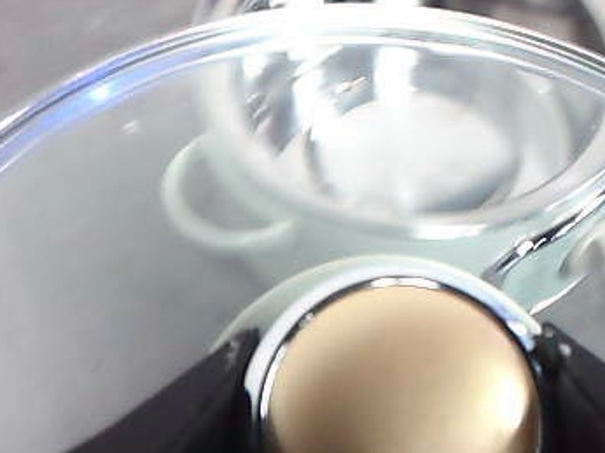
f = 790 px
Find the depth of the point at (602, 280).
About 47.4 cm
What's the camera's distance to the point at (90, 228)?
About 52.4 cm
please estimate depth for the point at (173, 69)
About 19.1 cm
What is the distance between the camera and the point at (140, 156)?
About 54.7 cm
How far away from the viewer does the point at (504, 172) sit?
About 39.3 cm
